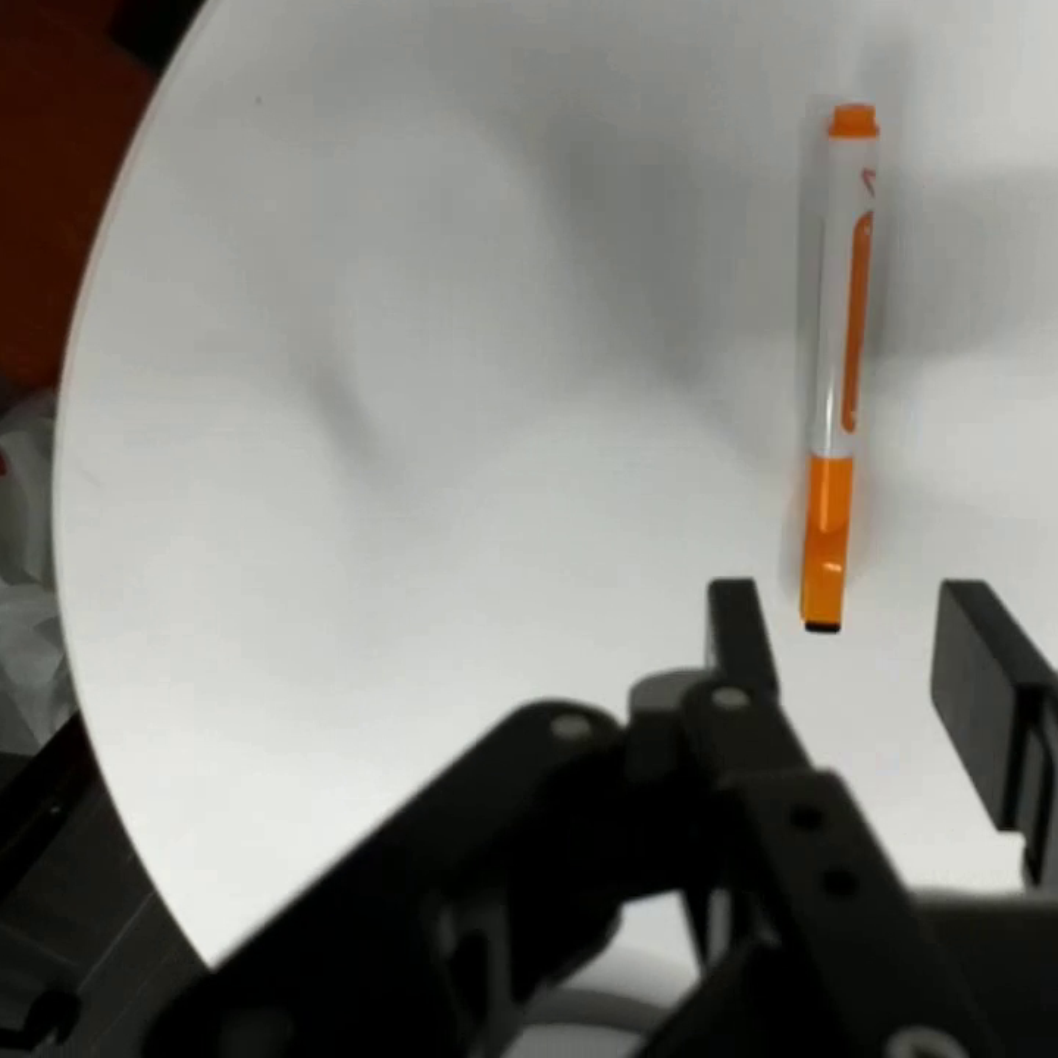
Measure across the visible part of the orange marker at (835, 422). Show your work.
True size ~ 12.0 cm
Endpoints: (822, 631), (855, 105)
Size in pixels = sqrt((855 - 822)**2 + (631 - 105)**2) = 527 px
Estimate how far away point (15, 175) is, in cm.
104.6
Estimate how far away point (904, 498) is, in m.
0.269
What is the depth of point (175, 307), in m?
0.259
